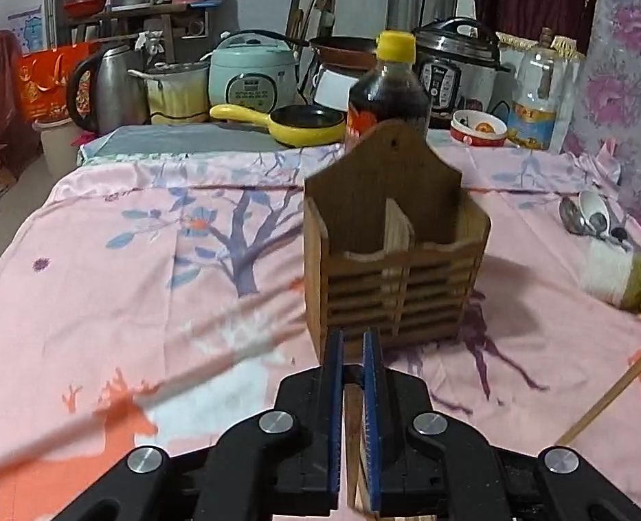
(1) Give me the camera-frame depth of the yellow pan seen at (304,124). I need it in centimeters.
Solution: 78.1 cm
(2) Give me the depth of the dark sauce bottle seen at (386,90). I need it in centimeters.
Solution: 33.5 cm
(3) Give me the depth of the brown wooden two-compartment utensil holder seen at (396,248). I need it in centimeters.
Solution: 32.7 cm
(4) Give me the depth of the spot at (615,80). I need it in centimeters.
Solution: 60.9 cm
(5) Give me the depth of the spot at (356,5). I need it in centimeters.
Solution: 203.6 cm
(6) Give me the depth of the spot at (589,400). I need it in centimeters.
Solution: 32.6 cm
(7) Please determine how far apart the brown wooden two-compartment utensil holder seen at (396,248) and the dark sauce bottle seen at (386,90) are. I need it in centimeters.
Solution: 13.5 cm
